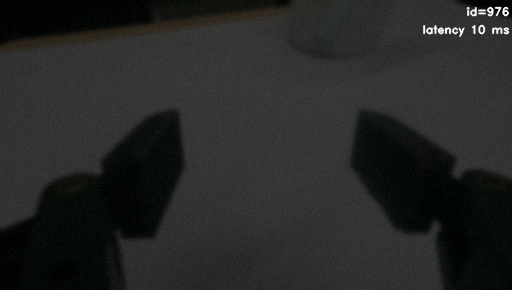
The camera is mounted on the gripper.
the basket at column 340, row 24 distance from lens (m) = 0.303
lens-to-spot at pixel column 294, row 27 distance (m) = 0.338
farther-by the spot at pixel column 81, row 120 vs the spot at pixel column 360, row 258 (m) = 0.075
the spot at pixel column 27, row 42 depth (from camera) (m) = 0.369
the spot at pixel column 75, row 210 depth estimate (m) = 0.063
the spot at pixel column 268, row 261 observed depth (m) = 0.141
